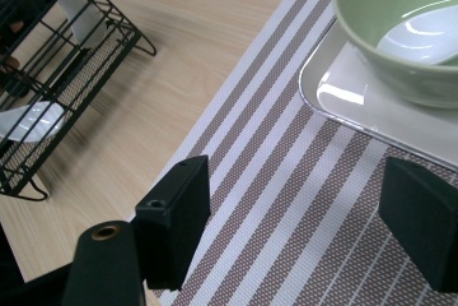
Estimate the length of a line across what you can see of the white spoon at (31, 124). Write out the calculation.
Physical size ≈ 3.2 cm
Edges: (31, 106), (31, 140)
Apparent size = 140 − 106 = 34 px
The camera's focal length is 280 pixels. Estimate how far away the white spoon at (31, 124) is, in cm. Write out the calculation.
Distance from the camera = focal length × physical size / apparent size = 280 × 3.2 / 34 = 26.4 cm
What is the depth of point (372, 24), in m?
0.161
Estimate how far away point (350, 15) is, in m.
0.143
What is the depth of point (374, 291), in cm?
14.4
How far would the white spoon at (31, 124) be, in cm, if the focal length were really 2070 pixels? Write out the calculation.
Distance from the camera = focal length × physical size / apparent size = 2070 × 3.2 / 34 = 194.8 cm
